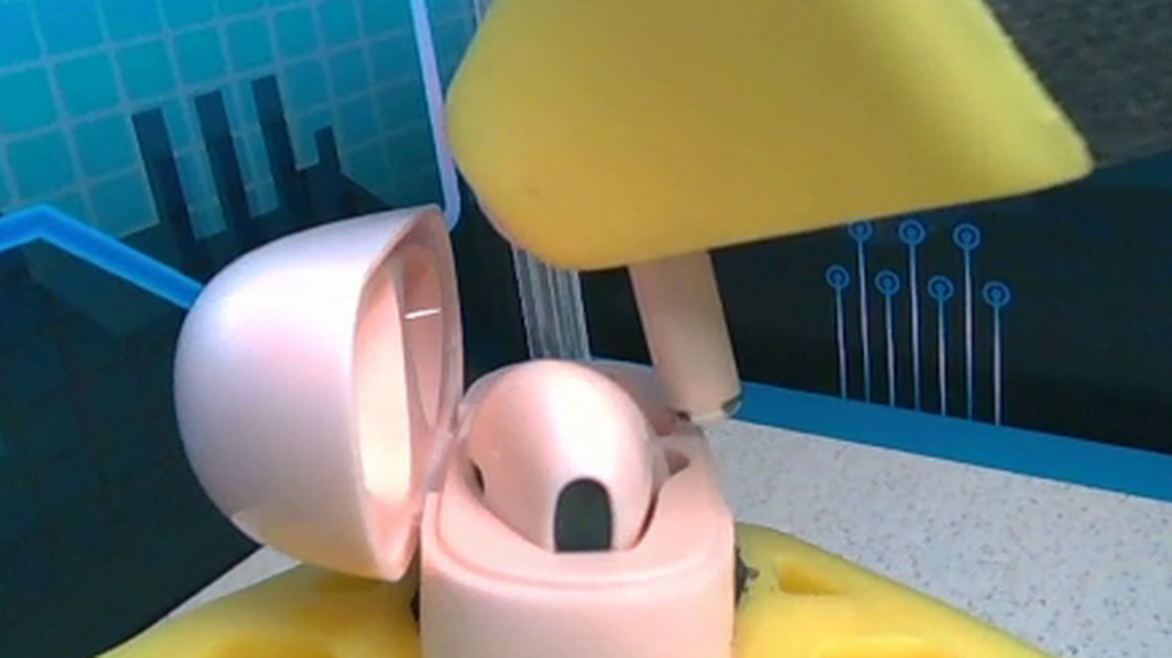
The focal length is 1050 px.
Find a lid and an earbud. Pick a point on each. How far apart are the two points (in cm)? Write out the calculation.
Lid: at (317, 373), depth: about 5.9 cm
Earbud: at (560, 453), depth: about 6.0 cm
Difference in the image plane: about 1.5 cm
Depth difference = 6.0 - 5.9 = 0.1 cm
Distance = sqrt(difference in the image plane^2 + depth difference^2) = sqrt(1.5^2 + 0.1^2) = 1.5 cm
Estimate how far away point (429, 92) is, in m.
0.792
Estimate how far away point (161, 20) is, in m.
0.612
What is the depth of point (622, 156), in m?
0.066
